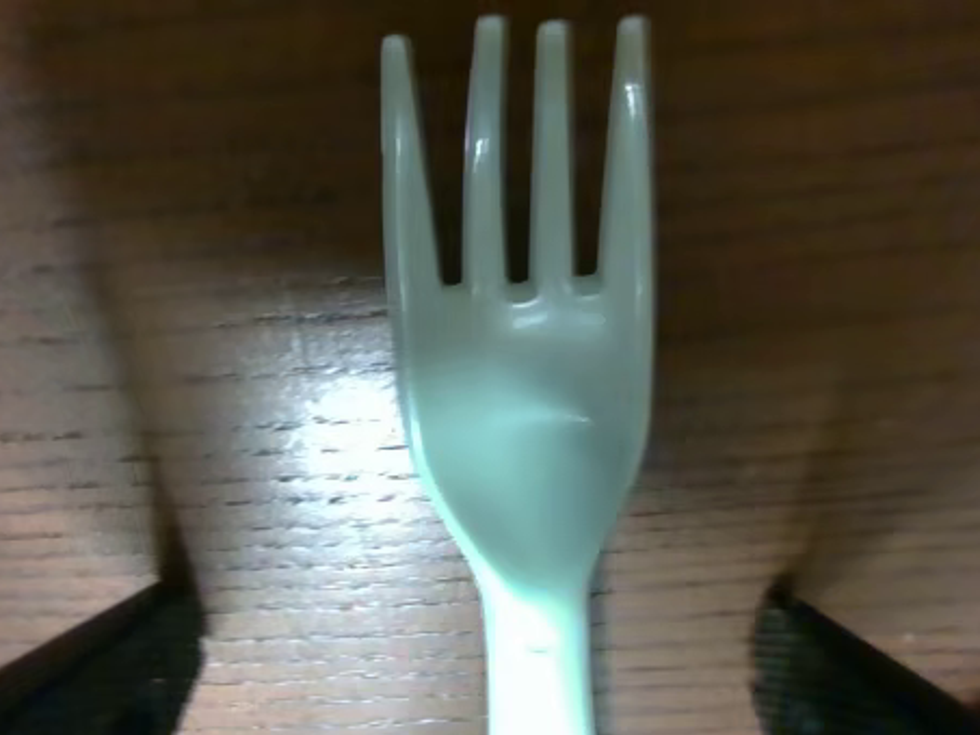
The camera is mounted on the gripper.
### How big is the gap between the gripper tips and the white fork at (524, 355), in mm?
45 mm

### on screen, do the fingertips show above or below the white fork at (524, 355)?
below

